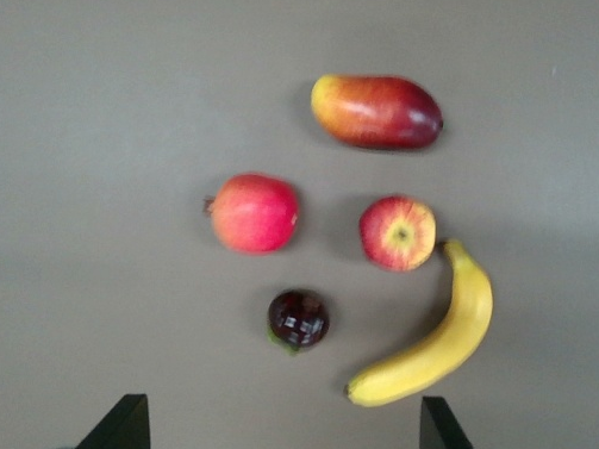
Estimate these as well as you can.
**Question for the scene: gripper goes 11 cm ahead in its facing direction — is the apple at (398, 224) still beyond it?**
yes

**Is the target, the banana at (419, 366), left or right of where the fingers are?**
right

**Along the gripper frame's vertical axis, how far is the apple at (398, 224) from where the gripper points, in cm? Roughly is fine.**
6 cm up

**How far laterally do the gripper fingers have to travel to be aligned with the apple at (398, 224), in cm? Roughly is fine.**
8 cm to the right

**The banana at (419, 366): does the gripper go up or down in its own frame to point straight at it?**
down

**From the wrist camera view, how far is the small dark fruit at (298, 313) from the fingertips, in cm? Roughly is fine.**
27 cm

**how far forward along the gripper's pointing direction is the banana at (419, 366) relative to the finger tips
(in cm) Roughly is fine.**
28 cm

